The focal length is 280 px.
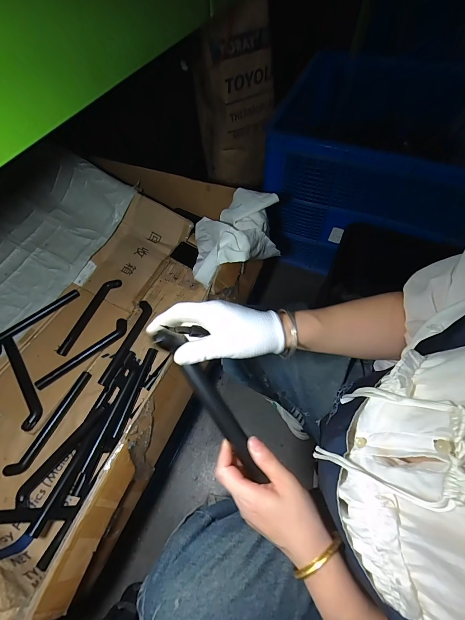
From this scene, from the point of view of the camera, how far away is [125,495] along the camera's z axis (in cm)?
52.4

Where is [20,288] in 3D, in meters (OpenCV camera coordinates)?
(-0.568, -0.058, 0.759)

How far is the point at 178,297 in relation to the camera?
0.800 meters

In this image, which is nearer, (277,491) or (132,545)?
(277,491)

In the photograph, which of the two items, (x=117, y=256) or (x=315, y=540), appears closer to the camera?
(x=315, y=540)

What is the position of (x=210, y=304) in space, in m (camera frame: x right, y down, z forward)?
(-0.026, -0.006, 0.323)

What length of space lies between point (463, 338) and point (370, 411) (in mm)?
103

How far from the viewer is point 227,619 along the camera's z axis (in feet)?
1.106

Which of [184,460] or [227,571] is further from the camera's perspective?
[184,460]

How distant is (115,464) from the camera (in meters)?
0.487

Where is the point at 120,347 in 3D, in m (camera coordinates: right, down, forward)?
(-0.292, 0.098, 0.738)

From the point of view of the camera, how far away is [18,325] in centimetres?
72.7

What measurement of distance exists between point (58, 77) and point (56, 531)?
1.270 m

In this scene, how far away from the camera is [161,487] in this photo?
2.536 ft

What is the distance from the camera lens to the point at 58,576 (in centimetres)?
41.2

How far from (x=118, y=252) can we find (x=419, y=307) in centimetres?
79.8

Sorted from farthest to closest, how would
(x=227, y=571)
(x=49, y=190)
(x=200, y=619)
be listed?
(x=49, y=190), (x=227, y=571), (x=200, y=619)

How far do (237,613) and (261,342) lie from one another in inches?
13.00

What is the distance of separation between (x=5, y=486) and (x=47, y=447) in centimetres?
9.7

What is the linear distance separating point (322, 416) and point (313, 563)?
256 millimetres

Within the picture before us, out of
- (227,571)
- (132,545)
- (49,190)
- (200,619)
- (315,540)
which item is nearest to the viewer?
(315,540)

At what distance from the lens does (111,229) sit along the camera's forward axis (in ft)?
2.766

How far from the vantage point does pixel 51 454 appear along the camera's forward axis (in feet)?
1.956
